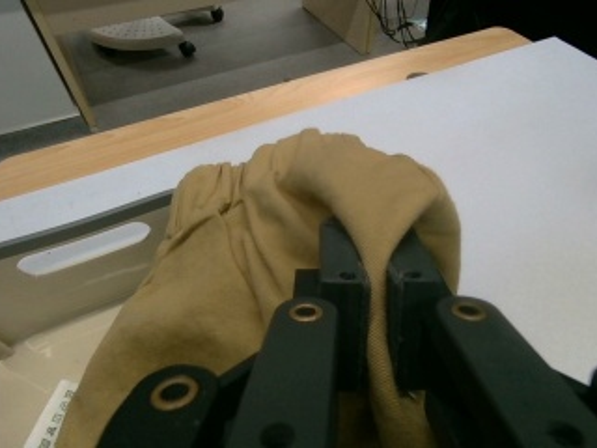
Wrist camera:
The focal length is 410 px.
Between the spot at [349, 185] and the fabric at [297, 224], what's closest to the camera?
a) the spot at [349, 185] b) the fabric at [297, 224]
a)
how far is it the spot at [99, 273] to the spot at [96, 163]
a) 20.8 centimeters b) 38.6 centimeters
a)
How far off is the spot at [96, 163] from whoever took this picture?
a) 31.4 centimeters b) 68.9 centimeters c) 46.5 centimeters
c)
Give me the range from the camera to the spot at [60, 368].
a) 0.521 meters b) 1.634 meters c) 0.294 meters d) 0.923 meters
c)
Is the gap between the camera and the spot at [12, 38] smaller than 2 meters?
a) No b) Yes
b)
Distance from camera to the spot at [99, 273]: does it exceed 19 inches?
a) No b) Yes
a)
